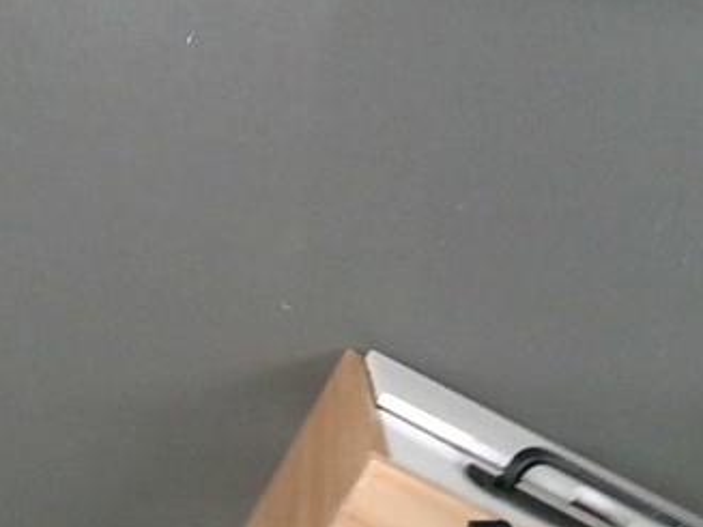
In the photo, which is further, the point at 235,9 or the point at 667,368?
the point at 667,368

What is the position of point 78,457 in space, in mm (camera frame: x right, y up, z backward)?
(-210, -148, -623)

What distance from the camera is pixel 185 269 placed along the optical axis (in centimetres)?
60.6

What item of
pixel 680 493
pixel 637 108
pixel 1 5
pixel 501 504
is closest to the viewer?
pixel 501 504

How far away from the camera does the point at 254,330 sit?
0.617 m

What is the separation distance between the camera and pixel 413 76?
59.6 cm

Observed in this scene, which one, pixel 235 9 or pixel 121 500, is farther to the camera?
pixel 121 500

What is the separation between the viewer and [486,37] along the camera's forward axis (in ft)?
1.953

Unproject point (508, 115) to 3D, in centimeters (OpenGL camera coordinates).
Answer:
(11.1, 10.6, -60.6)

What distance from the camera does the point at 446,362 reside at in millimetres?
632

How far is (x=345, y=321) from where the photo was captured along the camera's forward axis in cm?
62.1

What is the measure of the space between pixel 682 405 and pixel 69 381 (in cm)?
46.3

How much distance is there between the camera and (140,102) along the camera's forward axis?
1.912 ft

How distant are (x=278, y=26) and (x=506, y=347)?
0.941ft

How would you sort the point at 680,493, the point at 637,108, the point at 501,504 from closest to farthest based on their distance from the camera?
the point at 501,504
the point at 637,108
the point at 680,493

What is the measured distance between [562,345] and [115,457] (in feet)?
1.143

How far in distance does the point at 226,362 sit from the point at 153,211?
124 mm

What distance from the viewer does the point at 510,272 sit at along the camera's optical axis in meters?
0.625

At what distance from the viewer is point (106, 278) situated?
0.602 m

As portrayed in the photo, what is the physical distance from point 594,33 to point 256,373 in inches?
13.54

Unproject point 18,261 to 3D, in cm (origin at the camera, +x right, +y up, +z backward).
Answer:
(-24.6, 0.2, -59.5)

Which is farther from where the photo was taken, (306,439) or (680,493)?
(680,493)

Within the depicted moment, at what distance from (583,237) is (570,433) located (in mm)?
149
